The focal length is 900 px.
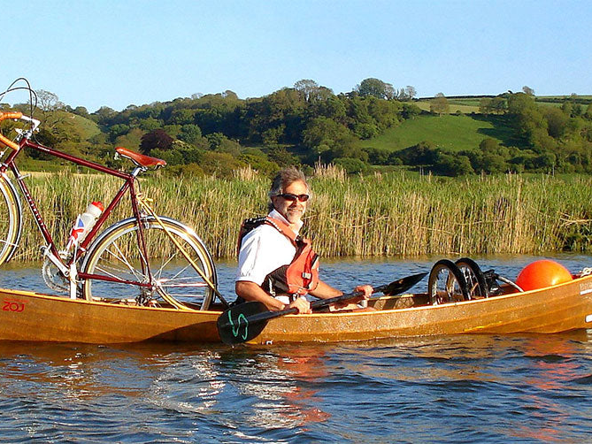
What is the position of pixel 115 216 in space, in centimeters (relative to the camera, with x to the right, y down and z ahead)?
(-298, -10, 1467)

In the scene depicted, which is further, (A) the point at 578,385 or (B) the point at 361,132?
(B) the point at 361,132

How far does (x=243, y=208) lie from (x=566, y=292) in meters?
8.27

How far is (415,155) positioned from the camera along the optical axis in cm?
5830

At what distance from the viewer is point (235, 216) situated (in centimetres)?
1590

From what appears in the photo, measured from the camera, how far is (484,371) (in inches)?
275

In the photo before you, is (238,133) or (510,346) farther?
(238,133)

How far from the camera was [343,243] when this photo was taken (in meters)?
16.5

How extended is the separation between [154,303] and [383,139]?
56.1 meters

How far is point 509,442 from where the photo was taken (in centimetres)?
520

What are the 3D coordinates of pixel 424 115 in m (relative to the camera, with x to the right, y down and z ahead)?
(9.86, -8.21, 69.64)

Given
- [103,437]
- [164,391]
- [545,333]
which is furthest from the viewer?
[545,333]

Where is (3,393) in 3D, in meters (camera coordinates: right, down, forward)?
(-2.02, 1.18, 6.10)

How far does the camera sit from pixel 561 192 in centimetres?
1846

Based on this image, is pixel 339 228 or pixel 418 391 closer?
pixel 418 391

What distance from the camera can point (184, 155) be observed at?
4073cm

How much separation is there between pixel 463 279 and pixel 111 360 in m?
3.16

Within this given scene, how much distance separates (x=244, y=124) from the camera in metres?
66.8

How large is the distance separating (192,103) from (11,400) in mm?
74646

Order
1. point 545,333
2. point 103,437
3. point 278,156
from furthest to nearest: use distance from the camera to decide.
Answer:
point 278,156
point 545,333
point 103,437

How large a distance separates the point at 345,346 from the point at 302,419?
2.13 m

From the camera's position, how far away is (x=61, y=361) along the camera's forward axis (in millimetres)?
7118

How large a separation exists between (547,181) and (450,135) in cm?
4506
